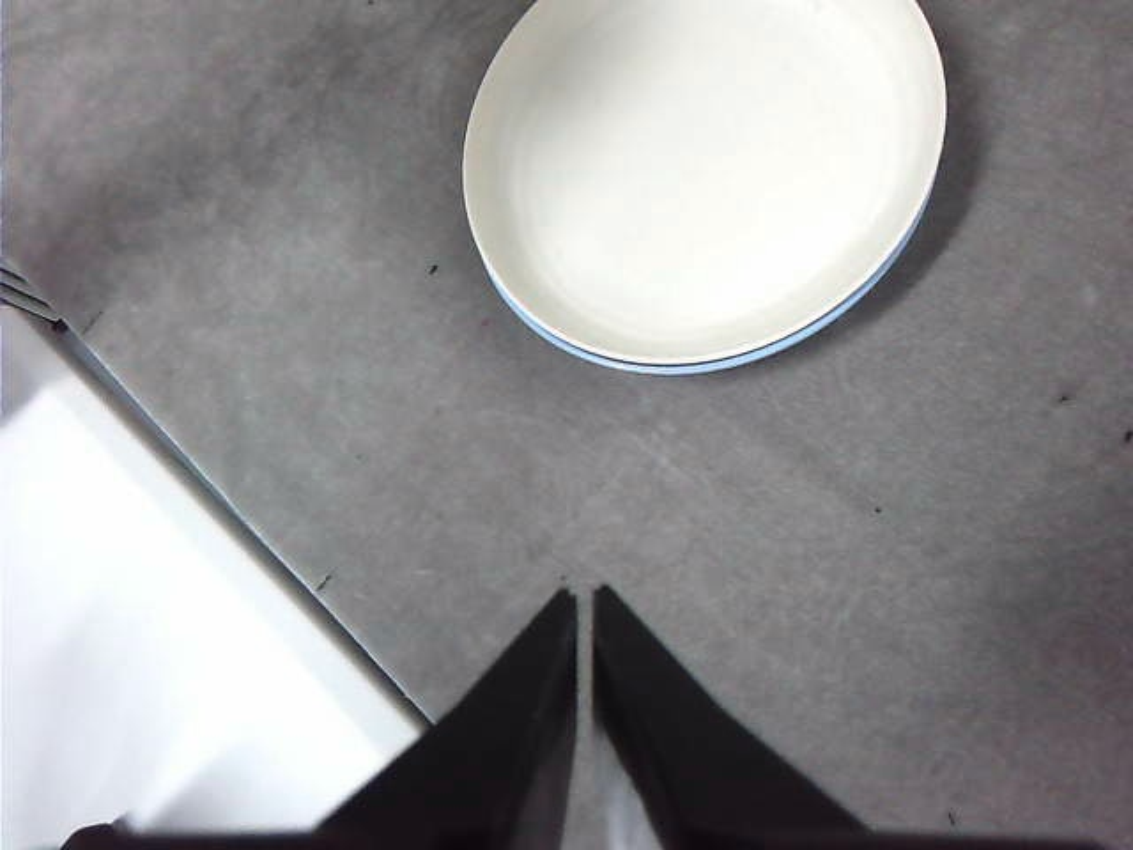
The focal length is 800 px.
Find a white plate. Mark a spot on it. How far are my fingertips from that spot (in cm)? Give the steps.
Where the fingertips would meet: at (586, 614), depth ≈ 12.3 cm
White plate: at (698, 176), depth ≈ 35.7 cm
Ahead = object depth - fingertip depth = 35.7 - 12.3 = 23.4 cm
Right of the fingertips ≈ 5.2 cm
Down from the fingertips ≈ -14.0 cm
Distance = √(ahead² + right² + down²) = √(23.4² + 5.2² + (-14.0)²) = 27.8 cm
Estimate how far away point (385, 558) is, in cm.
35.8
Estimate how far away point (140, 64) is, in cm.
49.5
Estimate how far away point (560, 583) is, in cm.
33.2
